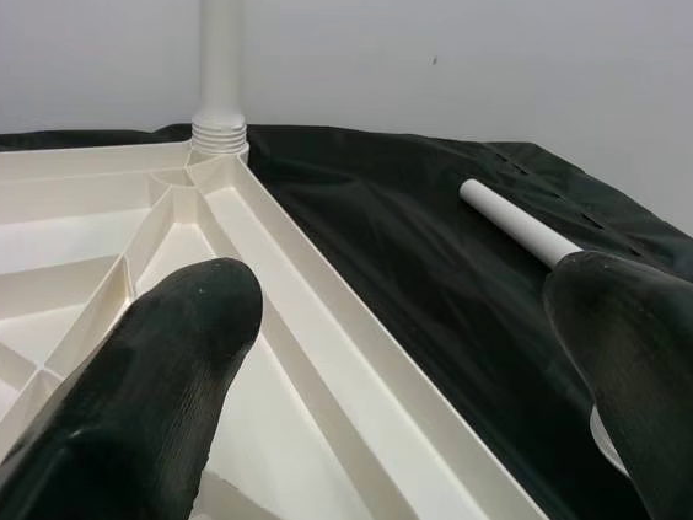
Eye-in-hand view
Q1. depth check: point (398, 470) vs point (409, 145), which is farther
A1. point (409, 145)

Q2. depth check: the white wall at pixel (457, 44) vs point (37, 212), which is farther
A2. the white wall at pixel (457, 44)

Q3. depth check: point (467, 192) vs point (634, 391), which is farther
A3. point (467, 192)

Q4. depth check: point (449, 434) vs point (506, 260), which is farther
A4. point (506, 260)

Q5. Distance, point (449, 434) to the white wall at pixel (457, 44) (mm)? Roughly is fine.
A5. 454mm

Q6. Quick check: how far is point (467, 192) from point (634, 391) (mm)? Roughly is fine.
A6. 439mm

